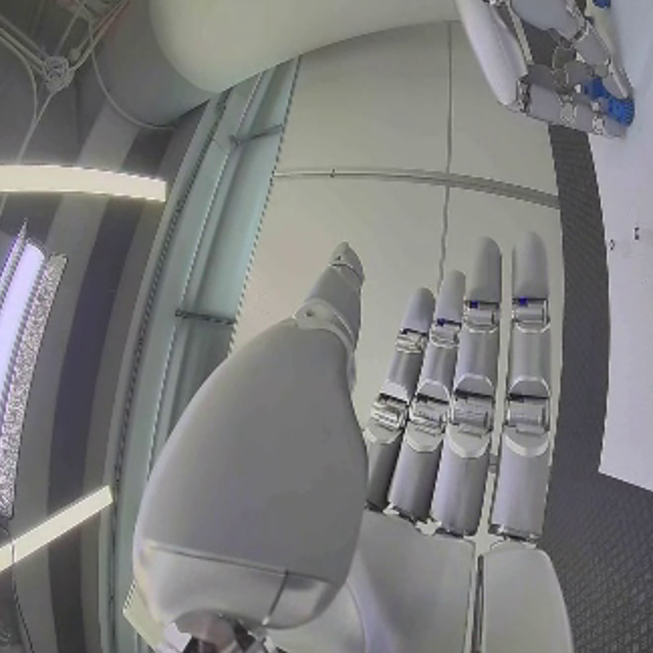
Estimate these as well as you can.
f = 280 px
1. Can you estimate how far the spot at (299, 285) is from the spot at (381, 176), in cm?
~50.5 cm
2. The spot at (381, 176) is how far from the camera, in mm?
~1070 mm
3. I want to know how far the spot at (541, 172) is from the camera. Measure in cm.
~83.6 cm
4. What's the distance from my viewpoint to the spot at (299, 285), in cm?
~111.6 cm
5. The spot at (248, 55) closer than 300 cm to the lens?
Yes
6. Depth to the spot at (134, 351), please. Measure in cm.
~137.9 cm
